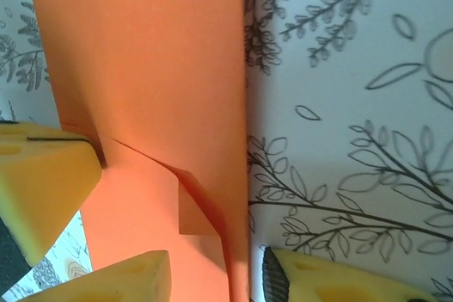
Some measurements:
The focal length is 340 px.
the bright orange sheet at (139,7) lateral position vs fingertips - Left 2.1 cm
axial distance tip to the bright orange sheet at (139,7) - 2.4 cm
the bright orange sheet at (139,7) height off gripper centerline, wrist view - Up 6.5 cm
